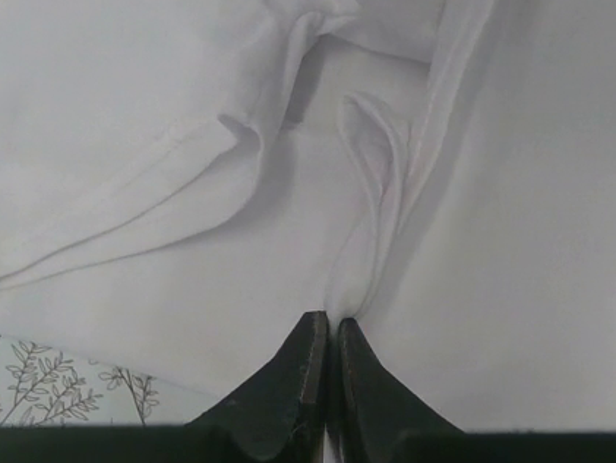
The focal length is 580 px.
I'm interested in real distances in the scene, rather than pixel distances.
Query: Please compute the straight-line distance between point (432, 280) and point (591, 339).
Result: 5.4 centimetres
Query: Please compute the straight-line distance between point (218, 43) and point (239, 101).
Result: 2.5 centimetres
Query: Please compute the straight-line distance between point (420, 251) and point (0, 226).
Result: 16.2 centimetres
Query: Give me the range from the camera to point (420, 251).
Result: 18.3 centimetres
Query: Is the distance from the camera to point (0, 226) smaller than the distance from the camera to point (239, 101)? Yes or no?
Result: no
